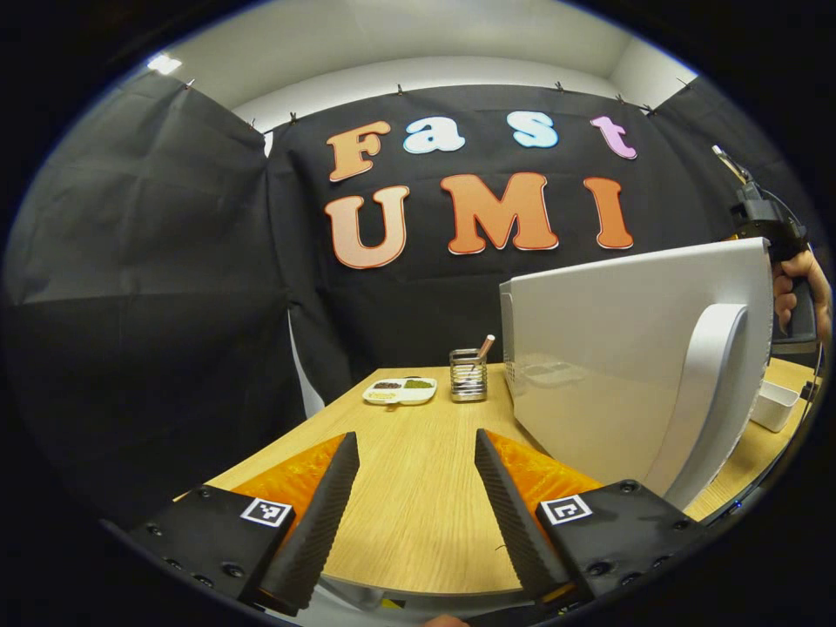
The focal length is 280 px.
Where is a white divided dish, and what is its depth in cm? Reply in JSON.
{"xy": [401, 394], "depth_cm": 61.1}
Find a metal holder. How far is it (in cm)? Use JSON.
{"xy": [467, 367], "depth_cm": 59.5}
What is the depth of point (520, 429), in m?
0.402
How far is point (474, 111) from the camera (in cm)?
80.3
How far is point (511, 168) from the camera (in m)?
0.796
